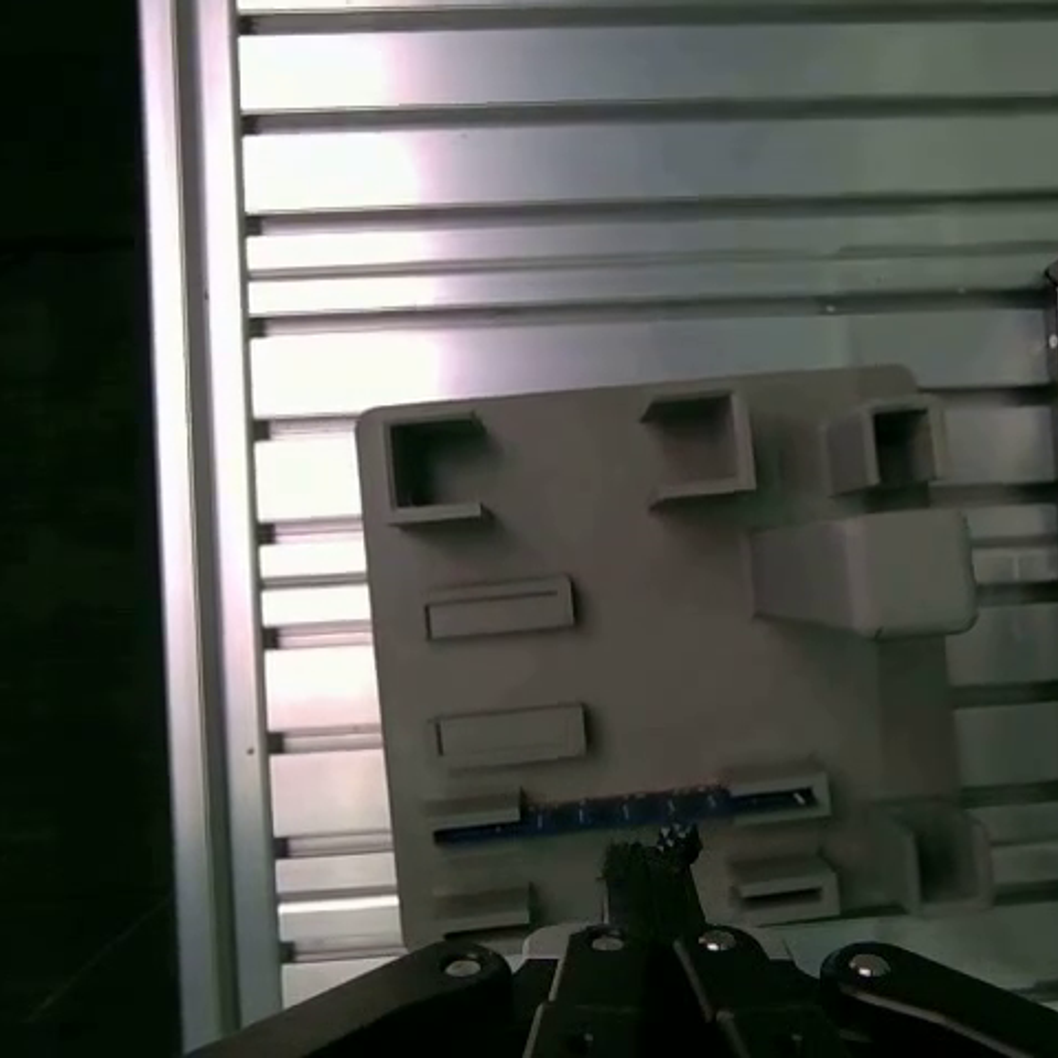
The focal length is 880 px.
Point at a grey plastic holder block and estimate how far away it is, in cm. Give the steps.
Position in the image: (889, 441)
Edge pixels: (824, 449), (945, 438)
Size in the image = sqrt((945 - 824)**2 + (449 - 438)**2) = 121 px
True size ~ 4.4 cm
Depth = focal length * true size / size in the image = 880 * 4.4 / 121 = 32.0 cm
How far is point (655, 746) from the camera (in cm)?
32.8
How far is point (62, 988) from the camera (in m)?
1.075
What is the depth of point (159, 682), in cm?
108.5
